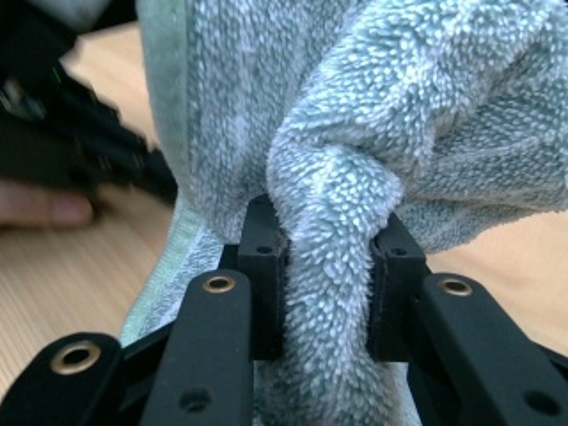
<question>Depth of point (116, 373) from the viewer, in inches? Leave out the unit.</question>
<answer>2.3</answer>
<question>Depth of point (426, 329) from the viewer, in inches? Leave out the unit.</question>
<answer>2.7</answer>
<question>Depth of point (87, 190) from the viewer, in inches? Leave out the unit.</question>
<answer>7.5</answer>
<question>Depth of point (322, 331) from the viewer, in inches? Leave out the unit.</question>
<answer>3.0</answer>
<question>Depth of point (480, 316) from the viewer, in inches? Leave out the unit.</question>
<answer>2.5</answer>
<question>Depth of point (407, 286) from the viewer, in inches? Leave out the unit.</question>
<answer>3.1</answer>
